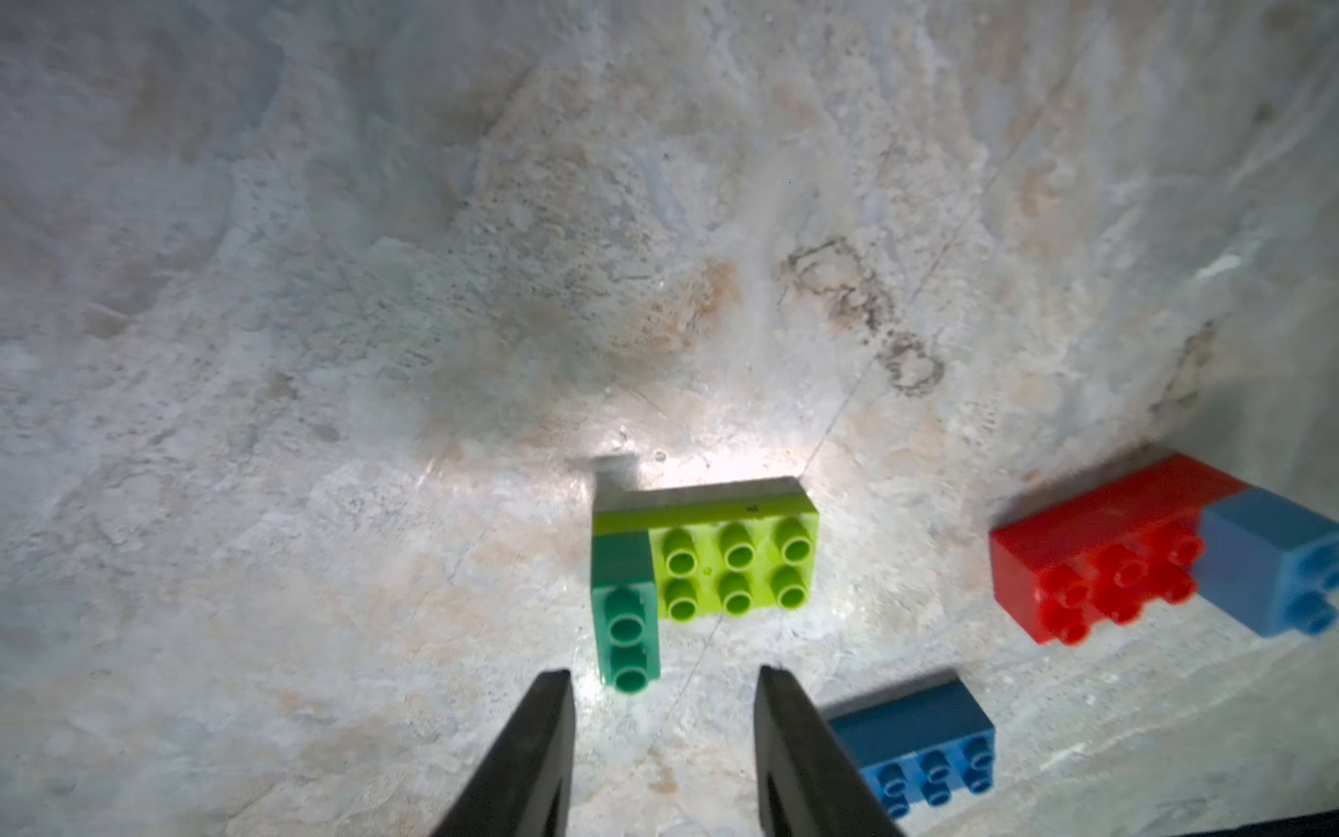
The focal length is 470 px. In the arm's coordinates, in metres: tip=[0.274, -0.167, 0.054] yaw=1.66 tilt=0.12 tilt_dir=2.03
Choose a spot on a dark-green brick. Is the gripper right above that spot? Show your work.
Dark-green brick: at (624, 623)
Going straight down, the gripper lands at: (654, 623)
Error right in the picture ≈ -0.007 m
Error up in the picture ≈ 0.000 m
Picture right, in the arm's axes = (cos(yaw), sin(yaw)) = (cos(1.66), sin(1.66)) = (-0.089, 0.996)
Picture up, in the arm's axes = (-sin(yaw), cos(yaw)) = (-0.996, -0.089)
Move = error right · picture right + error up · picture up = -0.007 · (-0.089, 0.996) + 0.000 · (-0.996, -0.089) = (0.001, -0.007) m
Goal = tip + move = (0.274, -0.167) + (0.001, -0.007) = (0.275, -0.174) m
Length of the move = √(0.001² + (-0.007)²) = 0.007 m
Lined up (within 0.02 m)? 0.007 < 0.02, so yes
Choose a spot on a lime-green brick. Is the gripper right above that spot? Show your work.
Lime-green brick: at (735, 572)
Going straight down, the gripper lands at: (654, 623)
Error right in the picture ≈ 0.026 m
Error up in the picture ≈ -0.006 m (as if seen from straight overhead; perspective puts the point's pixel above the landing spot)
Picture right, in the arm's axes = (cos(yaw), sin(yaw)) = (cos(1.66), sin(1.66)) = (-0.089, 0.996)
Picture up, in the arm's axes = (-sin(yaw), cos(yaw)) = (-0.996, -0.089)
Move = error right · picture right + error up · picture up = 0.026 · (-0.089, 0.996) + (-0.006) · (-0.996, -0.089) = (0.004, 0.026) m
Goal = tip + move = (0.274, -0.167) + (0.004, 0.026) = (0.278, -0.141) m
Length of the move = √(0.004² + 0.026²) = 0.026 m
Lined up (within 0.02 m)? 0.026 ≥ 0.02, so no
